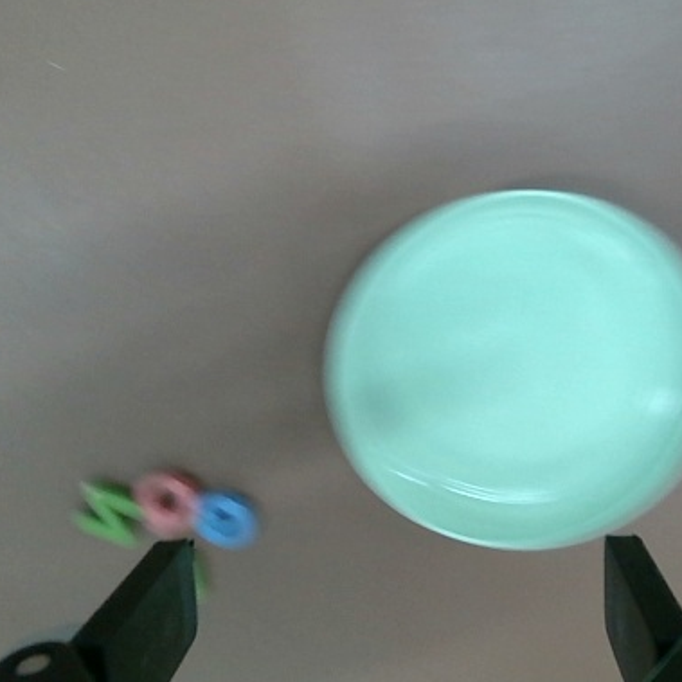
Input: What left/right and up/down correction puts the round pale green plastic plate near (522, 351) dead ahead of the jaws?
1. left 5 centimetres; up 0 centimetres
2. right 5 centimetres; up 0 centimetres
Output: 2
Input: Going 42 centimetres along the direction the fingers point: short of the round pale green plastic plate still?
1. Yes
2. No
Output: 2
